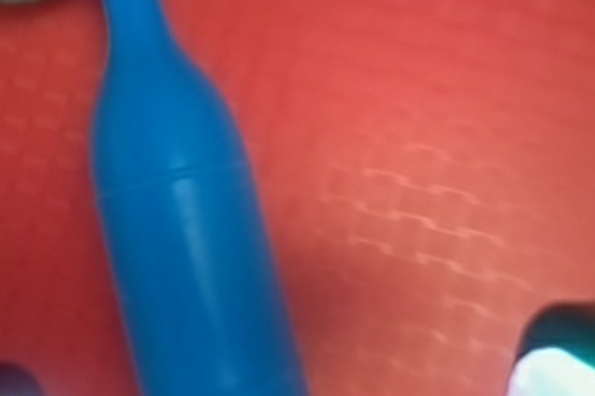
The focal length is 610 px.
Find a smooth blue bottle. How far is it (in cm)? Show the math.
Location: (220, 374)
Opposite edges: (102, 216), (251, 179)
Span in the image = √((251 - 102)² + (216 - 179)²) = 154 px
Real span ≈ 2.9 cm
Depth = focal length × real span / span in the image = 610 × 2.9 / 154 = 11.5 cm
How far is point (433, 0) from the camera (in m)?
0.150
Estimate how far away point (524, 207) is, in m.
0.145
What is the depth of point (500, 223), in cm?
14.4
